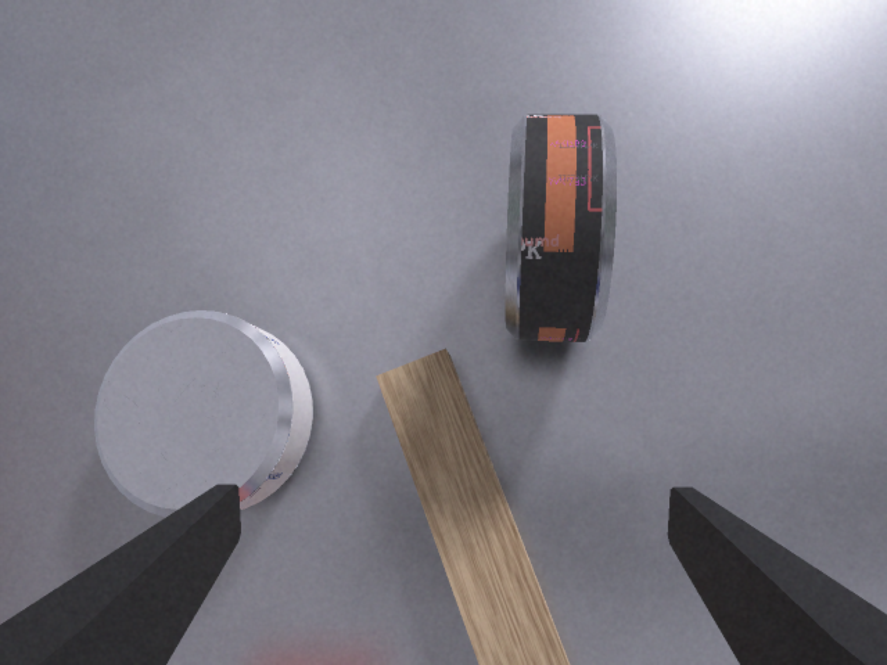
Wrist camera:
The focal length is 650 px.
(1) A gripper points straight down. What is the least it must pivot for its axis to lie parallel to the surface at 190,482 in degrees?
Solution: 90
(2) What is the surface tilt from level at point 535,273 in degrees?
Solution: 38
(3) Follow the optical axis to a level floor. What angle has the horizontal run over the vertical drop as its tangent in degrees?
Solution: 13
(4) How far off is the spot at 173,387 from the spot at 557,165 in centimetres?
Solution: 17.4
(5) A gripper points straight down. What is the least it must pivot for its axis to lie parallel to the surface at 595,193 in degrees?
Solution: 86
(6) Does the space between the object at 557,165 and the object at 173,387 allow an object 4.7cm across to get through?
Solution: Yep
